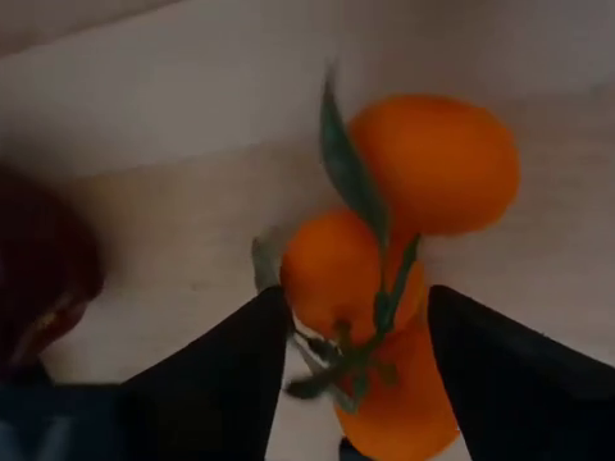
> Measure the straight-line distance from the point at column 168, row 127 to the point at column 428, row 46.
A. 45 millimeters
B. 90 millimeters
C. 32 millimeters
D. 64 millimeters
B
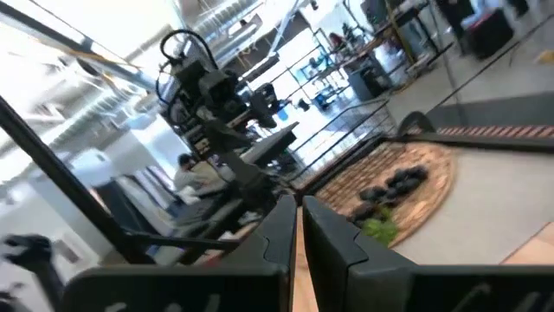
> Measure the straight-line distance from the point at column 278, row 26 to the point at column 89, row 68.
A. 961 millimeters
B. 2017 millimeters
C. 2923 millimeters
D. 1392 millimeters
C
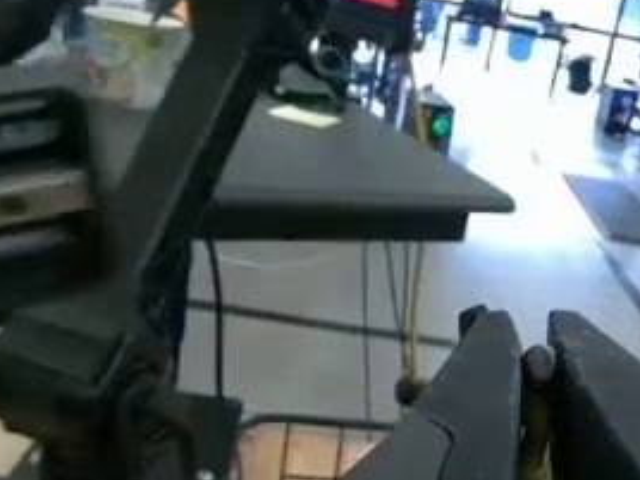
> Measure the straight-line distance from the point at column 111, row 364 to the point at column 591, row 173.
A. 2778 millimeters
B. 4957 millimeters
B
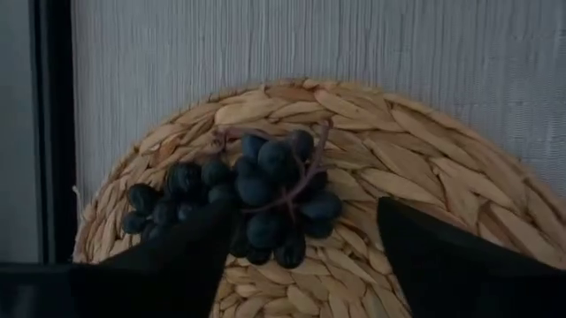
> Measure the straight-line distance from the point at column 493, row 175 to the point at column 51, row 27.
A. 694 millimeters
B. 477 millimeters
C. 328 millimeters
C
